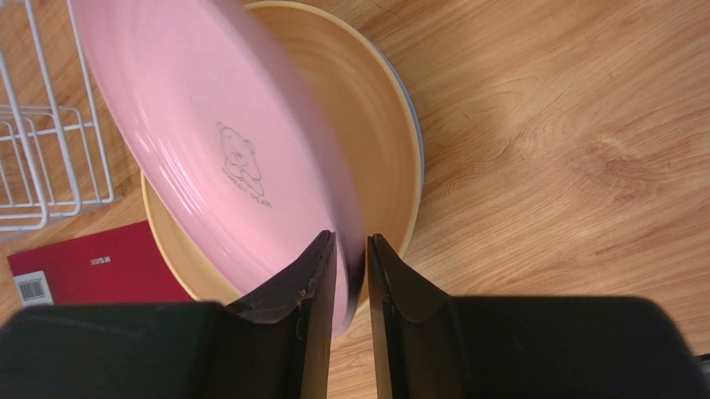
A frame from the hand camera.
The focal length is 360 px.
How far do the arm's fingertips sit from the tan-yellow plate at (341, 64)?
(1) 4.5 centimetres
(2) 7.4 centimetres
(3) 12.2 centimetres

3

